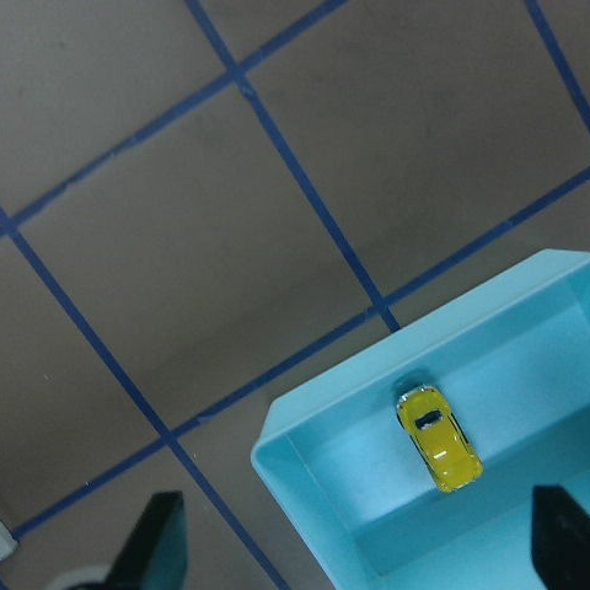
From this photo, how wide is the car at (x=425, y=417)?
4.5 centimeters
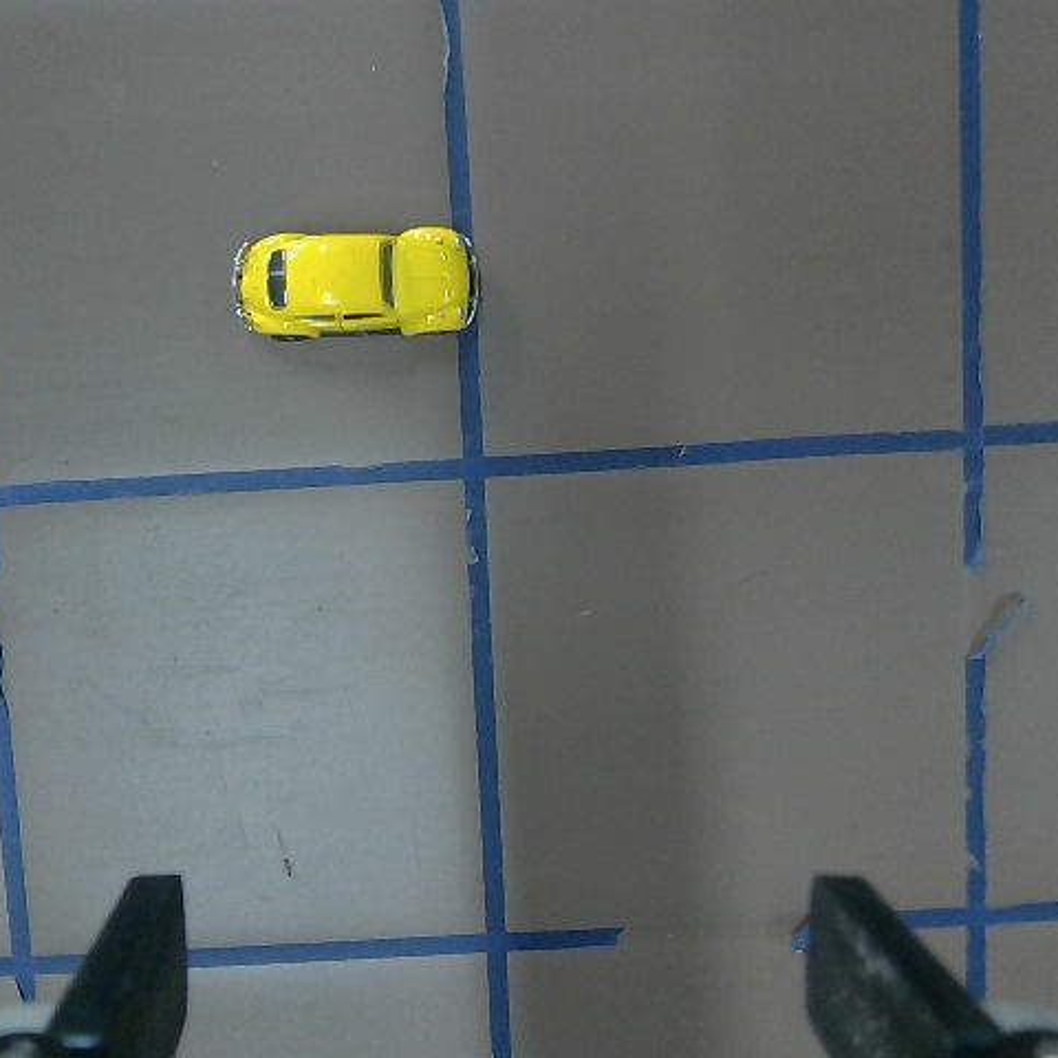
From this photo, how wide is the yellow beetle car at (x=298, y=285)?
4.4 centimeters
